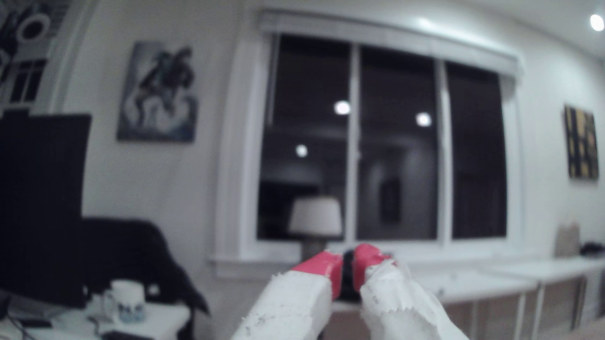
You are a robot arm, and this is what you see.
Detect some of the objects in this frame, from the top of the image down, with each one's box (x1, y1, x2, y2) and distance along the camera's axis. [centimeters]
1. window: [256, 35, 507, 241]; 150.8 cm
2. black and gold painting: [564, 105, 599, 180]; 169.6 cm

